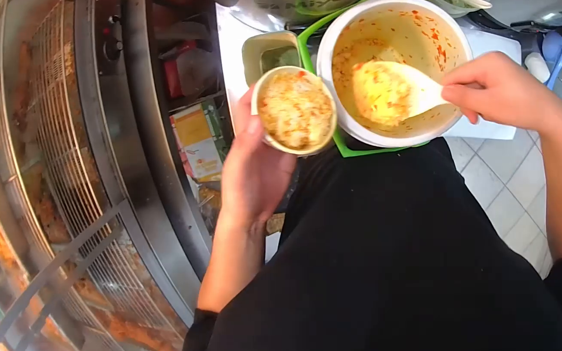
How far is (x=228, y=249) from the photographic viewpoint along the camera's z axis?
12.62 inches

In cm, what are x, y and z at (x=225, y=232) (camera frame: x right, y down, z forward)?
(-6.9, 6.9, 31.2)

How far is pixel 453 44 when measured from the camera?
289mm

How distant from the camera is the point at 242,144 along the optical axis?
9.58 inches

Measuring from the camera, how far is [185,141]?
124.6 centimetres

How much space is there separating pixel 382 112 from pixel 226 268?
10.89 inches

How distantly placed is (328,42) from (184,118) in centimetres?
105.7

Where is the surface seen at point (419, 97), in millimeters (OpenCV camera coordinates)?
(153, -89, 259)

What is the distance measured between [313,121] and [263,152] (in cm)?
6.4

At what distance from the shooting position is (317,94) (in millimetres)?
273

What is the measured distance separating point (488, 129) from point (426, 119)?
15.83 inches

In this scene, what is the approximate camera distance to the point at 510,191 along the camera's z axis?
1.377 metres

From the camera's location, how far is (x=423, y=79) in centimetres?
25.0

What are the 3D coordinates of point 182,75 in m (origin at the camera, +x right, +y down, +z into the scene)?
(-0.502, -0.469, 1.166)

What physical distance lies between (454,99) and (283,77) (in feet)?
0.603

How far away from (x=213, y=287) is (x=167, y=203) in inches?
15.50

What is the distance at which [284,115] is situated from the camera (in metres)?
0.258

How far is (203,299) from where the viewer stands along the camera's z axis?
0.377 metres
